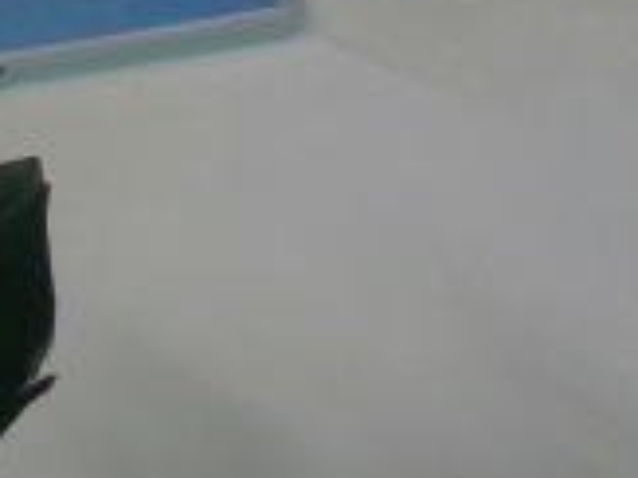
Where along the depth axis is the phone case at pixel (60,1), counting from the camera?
~0.270 meters
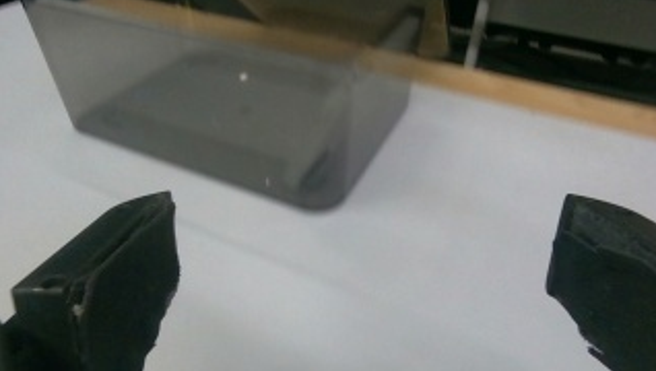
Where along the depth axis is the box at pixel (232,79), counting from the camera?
~0.236 meters
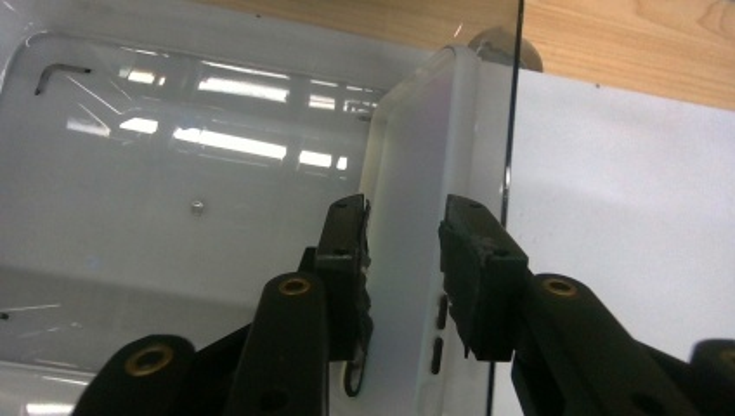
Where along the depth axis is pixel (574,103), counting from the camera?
~0.218 meters
